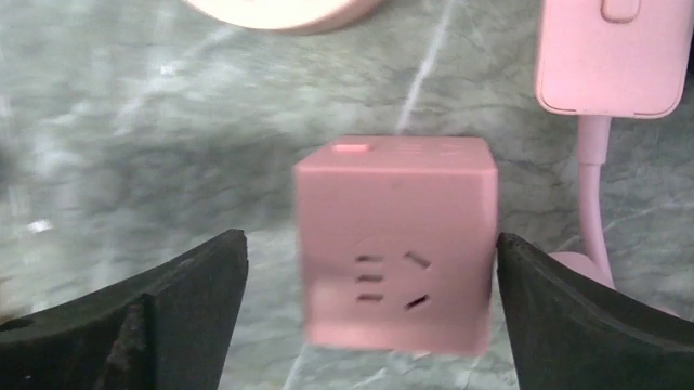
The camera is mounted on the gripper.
| the pink cube socket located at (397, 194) from gripper fingertips | 0.9 inches. |
